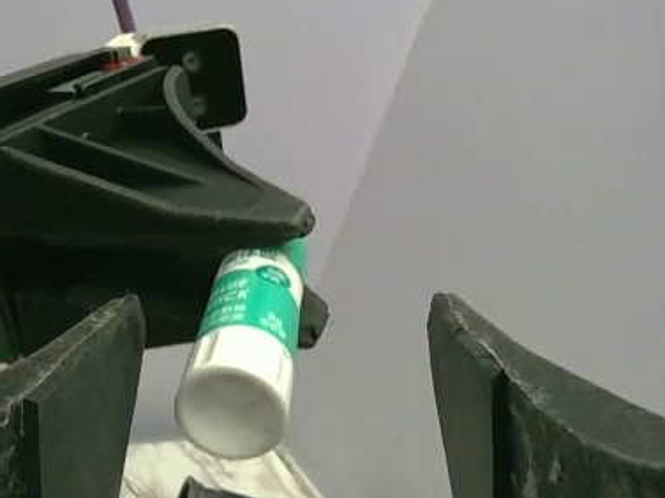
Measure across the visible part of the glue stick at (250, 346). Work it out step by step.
Actual size: about 1.7 cm
Endpoints: (196, 340), (294, 352)
Size in pixels = sqrt((294 - 196)^2 + (352 - 340)^2) = 99 px
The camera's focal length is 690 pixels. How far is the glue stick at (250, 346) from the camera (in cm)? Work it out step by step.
Depth = focal length * actual size / size in pixels = 690 * 1.7 / 99 = 11.8 cm
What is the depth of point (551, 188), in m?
0.670
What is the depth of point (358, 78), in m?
0.805
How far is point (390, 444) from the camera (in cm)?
78.8
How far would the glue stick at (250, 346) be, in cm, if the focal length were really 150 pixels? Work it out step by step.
Depth = focal length * actual size / size in pixels = 150 * 1.7 / 99 = 2.6 cm
